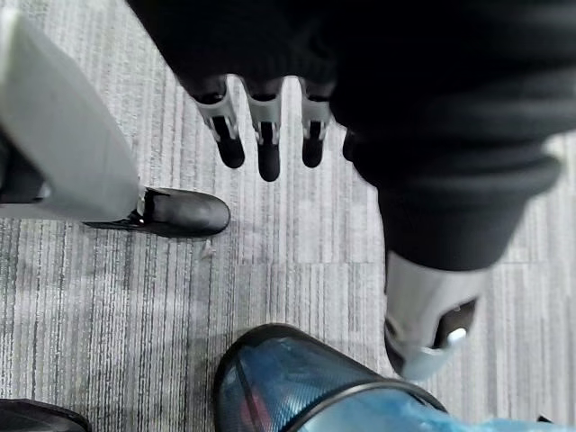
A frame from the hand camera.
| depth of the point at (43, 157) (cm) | 9 |
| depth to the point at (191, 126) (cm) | 43 |
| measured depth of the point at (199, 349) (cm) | 42 |
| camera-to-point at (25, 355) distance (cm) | 35 |
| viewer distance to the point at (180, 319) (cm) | 41 |
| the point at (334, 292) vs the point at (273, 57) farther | point at (334, 292) |
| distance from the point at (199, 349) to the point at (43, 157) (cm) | 39 |
